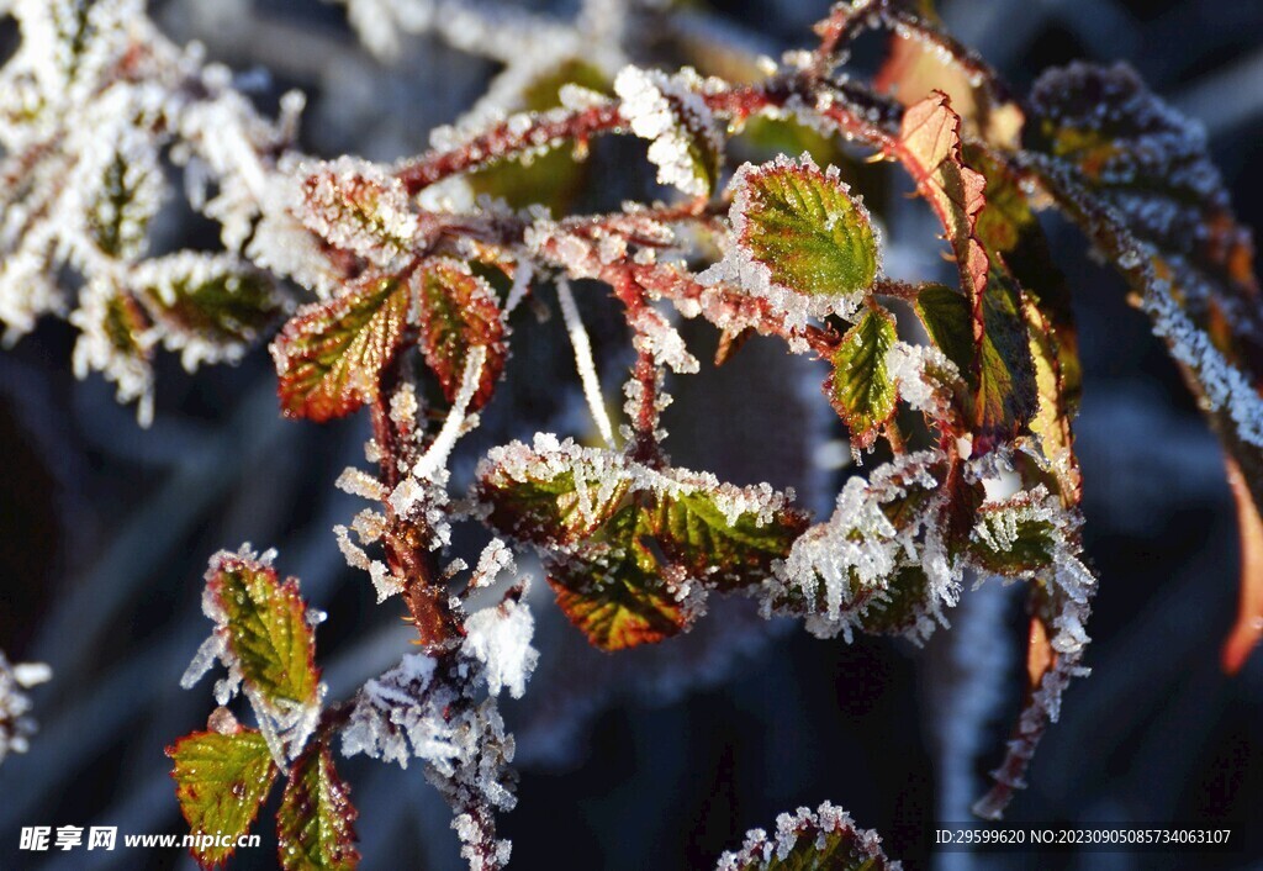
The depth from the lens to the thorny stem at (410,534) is 15.1 cm.
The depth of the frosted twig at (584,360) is 16.5 cm.
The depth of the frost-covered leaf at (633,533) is 15.5 cm.
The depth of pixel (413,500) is 15.1 cm.
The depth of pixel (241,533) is 20.1 cm.
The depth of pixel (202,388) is 20.4 cm.
